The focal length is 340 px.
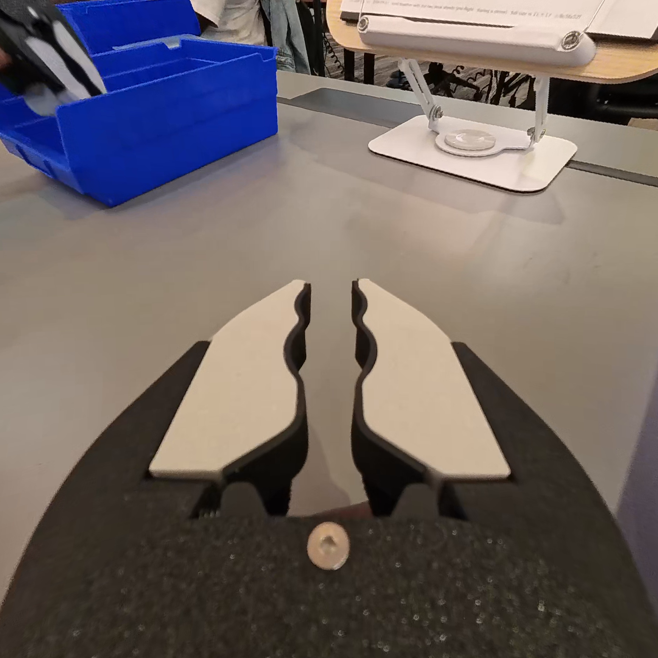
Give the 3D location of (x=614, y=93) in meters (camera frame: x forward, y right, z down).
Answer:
(1.267, 1.119, -0.927)

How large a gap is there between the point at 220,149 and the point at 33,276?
10.23 inches

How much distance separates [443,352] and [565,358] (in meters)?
0.173

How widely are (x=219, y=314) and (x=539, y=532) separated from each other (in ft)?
0.775

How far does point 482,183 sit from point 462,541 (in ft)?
1.317

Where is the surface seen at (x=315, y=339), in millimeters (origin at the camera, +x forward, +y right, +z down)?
(237, -9, 6)

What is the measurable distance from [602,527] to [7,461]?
0.260 meters

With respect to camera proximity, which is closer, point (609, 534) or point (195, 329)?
point (609, 534)

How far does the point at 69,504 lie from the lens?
0.060 m

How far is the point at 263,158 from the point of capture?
440 mm

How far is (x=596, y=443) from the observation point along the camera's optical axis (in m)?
0.181

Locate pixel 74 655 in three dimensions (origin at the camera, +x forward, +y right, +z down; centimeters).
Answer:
(4.2, -2.9, 3.8)

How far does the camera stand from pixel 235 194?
378 millimetres

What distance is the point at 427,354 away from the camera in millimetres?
91

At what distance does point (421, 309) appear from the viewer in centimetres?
25.0

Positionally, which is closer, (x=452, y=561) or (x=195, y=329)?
(x=452, y=561)

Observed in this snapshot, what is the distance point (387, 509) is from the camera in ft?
0.545

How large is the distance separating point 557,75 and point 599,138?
0.245 meters

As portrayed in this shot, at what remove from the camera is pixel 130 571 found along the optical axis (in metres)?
0.049

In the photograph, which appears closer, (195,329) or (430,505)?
(430,505)

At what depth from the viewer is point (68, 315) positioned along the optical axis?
0.265 m
